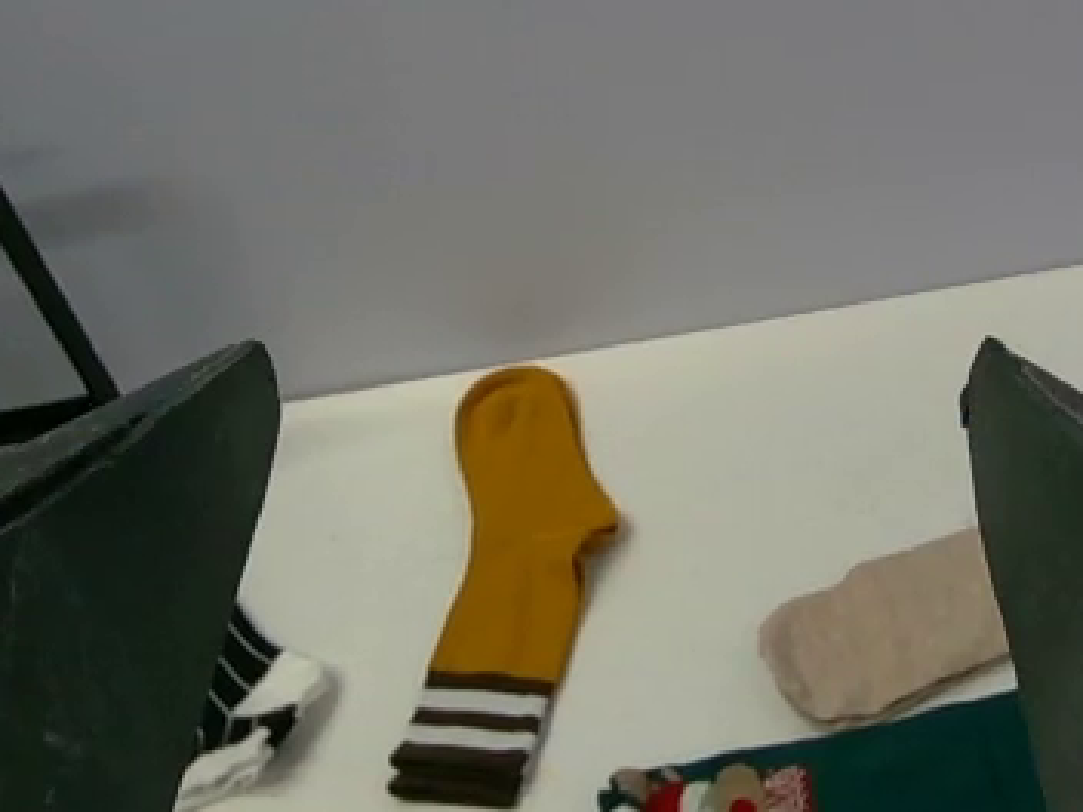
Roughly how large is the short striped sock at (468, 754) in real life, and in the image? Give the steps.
True size ≈ 6.6 cm
Opposite edges: (465, 800), (474, 675)
Size in the image = √((474 − 465)² + (800 − 675)²) = 125 px
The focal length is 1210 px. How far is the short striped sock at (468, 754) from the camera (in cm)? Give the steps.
Depth = focal length × true size ÷ size in the image = 1210 × 6.6 ÷ 125 = 63.9 cm
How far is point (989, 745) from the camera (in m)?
0.54
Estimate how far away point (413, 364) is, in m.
0.89
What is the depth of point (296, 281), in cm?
84.8
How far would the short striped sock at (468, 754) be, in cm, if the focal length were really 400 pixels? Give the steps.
Depth = focal length × true size ÷ size in the image = 400 × 6.6 ÷ 125 = 21.1 cm
